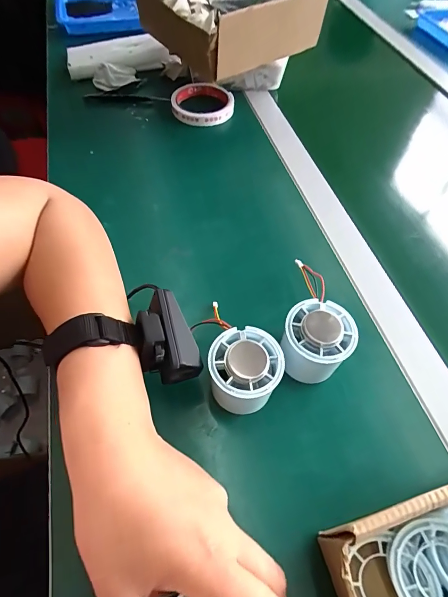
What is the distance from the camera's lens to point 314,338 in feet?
0.88

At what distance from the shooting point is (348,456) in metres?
0.28

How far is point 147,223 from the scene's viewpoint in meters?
0.44

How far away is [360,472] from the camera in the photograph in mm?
272

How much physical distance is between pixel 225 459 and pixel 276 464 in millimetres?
40

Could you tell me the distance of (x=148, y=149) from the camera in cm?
48.9

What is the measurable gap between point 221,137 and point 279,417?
1.331ft

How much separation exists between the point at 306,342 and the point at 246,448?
3.80 inches

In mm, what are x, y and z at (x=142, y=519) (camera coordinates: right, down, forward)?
(-41, 111, 177)

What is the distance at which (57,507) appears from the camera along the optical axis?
25.6 centimetres

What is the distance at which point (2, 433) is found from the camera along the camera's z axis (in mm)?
939

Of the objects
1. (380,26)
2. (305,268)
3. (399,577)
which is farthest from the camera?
(380,26)

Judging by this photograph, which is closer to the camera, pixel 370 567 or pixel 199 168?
pixel 370 567

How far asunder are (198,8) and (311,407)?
0.49 metres

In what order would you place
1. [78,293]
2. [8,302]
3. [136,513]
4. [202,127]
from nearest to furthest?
[136,513], [78,293], [202,127], [8,302]

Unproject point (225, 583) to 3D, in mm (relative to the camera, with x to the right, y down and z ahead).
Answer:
(1, 138, 171)

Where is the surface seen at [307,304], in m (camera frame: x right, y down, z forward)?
(0.068, 0.005, 0.289)

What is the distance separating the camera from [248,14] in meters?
0.42

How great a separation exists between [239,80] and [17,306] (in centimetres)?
81.5

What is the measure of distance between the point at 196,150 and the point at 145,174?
88 millimetres

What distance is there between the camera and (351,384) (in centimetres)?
31.4

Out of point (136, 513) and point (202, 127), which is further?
point (202, 127)
